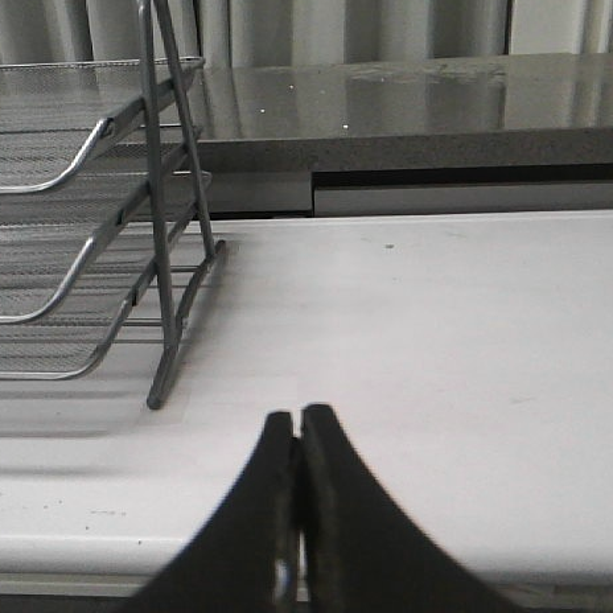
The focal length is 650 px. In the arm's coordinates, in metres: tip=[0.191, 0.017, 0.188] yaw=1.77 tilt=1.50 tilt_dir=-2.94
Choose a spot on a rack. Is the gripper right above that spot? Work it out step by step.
Rack: at (159, 245)
Spot straight below the gripper: below the picture
Offset right in the picture ≈ -0.102 m
Offset up in the picture ≈ 0.342 m
Picture right, in the arm's axes = (cos(yaw), sin(yaw)) = (cos(1.77), sin(1.77)) = (-0.198, 0.980)
Picture up, in the arm's axes = (-sin(yaw), cos(yaw)) = (-0.980, -0.198)
Move = offset right × picture right + offset up × picture up = -0.102 × (-0.198, 0.980) + 0.342 × (-0.980, -0.198) = (-0.315, -0.168) m
Target = tip + move = (0.191, 0.017) + (-0.315, -0.168) = (-0.124, -0.151) m
Length of the move = √((-0.315)² + (-0.168)²) = 0.357 m
Lined up (within 0.02 m)? 0.357 ≥ 0.02, so no
